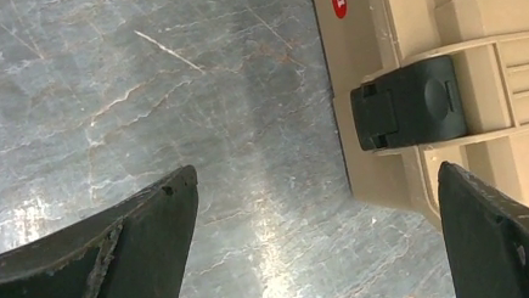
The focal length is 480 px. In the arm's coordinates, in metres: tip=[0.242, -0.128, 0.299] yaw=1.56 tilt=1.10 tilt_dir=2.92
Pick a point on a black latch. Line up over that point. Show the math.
Black latch: at (406, 102)
Where the gripper would land: (190, 195)
Gap right in the picture ≈ 0.105 m
Gap up in the picture ≈ 0.055 m
Picture right, in the arm's axes = (cos(yaw), sin(yaw)) = (cos(1.56), sin(1.56)) = (0.011, 1.000)
Picture up, in the arm's axes = (-sin(yaw), cos(yaw)) = (-1.000, 0.011)
Move = gap right · picture right + gap up · picture up = 0.105 · (0.011, 1.000) + 0.055 · (-1.000, 0.011) = (-0.054, 0.106) m
Target = tip + move = (0.242, -0.128) + (-0.054, 0.106) = (0.188, -0.022) m
Distance to move = √((-0.054)² + 0.106²) = 0.119 m
Lined up to begin with (within 0.02 m)? 0.119 ≥ 0.02, so no
